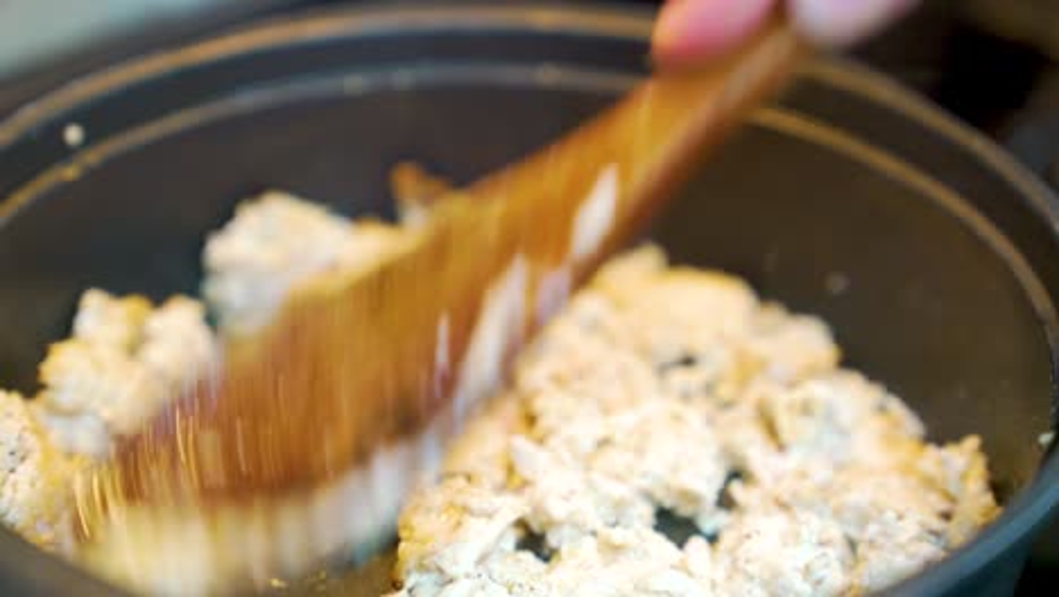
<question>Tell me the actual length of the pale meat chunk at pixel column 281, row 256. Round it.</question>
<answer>approximately 2 inches</answer>
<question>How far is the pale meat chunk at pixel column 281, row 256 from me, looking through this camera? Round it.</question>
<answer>approximately 16 inches</answer>
